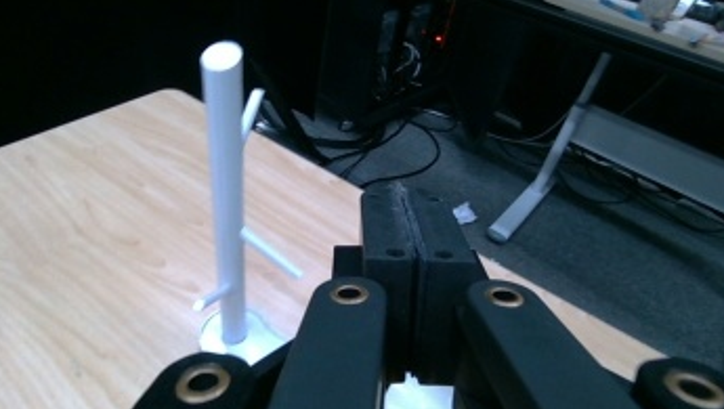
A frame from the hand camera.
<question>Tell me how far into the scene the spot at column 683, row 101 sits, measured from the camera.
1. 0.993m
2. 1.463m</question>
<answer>2. 1.463m</answer>
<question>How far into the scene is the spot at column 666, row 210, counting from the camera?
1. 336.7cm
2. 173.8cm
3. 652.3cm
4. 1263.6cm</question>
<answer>2. 173.8cm</answer>
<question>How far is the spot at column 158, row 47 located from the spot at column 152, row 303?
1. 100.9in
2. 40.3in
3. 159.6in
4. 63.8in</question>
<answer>2. 40.3in</answer>
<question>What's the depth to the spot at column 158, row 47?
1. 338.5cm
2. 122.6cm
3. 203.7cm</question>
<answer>2. 122.6cm</answer>
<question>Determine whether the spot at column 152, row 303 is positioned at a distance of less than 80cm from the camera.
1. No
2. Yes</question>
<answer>2. Yes</answer>
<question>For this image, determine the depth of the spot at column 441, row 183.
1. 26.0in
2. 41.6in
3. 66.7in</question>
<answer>3. 66.7in</answer>
